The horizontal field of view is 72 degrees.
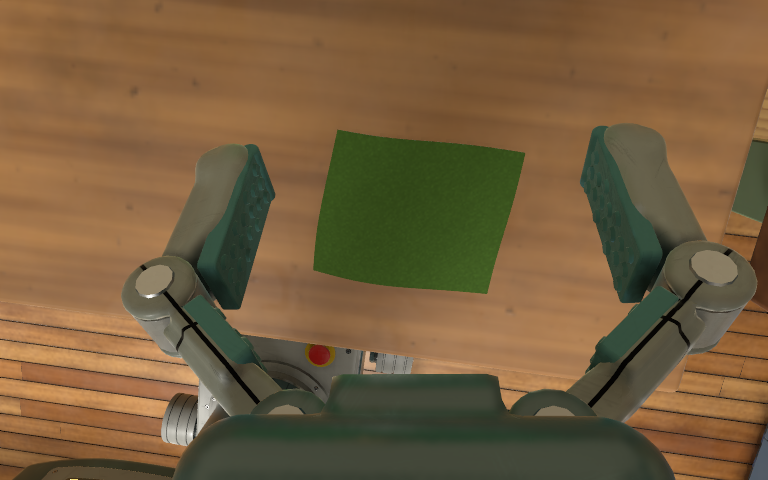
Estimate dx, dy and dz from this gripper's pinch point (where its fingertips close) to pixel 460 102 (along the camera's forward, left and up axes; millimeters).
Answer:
(184, -35, 60)

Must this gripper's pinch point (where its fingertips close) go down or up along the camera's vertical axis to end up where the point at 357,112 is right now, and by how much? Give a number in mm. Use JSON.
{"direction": "up", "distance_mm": 56}

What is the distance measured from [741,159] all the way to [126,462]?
1.898 ft

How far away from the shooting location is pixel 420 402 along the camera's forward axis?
6.5cm

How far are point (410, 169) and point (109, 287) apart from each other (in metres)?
0.213

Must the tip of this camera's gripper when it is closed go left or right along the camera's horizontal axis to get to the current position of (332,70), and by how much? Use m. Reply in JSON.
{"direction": "left", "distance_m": 0.038}

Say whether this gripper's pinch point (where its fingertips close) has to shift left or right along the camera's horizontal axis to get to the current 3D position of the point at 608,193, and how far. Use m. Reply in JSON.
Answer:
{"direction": "right", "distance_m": 0.035}

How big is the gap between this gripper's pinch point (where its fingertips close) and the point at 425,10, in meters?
0.203

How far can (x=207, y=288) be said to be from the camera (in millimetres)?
105

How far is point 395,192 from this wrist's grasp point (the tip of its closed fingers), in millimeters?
200

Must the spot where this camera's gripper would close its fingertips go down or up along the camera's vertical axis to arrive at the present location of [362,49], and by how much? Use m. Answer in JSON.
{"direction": "up", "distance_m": 0.089}

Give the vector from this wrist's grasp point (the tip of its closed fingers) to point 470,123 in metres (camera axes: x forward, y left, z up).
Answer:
(0.186, -0.041, 0.049)

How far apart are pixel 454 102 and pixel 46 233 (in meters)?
0.272

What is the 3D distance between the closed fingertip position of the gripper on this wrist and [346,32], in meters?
0.206

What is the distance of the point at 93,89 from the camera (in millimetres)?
317

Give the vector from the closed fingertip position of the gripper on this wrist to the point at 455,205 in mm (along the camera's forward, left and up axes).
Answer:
(199, -34, 3)

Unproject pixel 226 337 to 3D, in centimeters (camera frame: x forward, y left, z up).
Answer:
(8.5, 2.5, -1.6)

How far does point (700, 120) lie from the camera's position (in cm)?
29.5

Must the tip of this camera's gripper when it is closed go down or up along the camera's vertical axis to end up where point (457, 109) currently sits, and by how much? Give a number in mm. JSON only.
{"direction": "up", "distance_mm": 56}

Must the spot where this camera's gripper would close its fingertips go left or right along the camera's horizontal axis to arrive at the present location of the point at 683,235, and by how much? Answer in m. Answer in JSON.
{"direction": "right", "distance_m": 0.041}
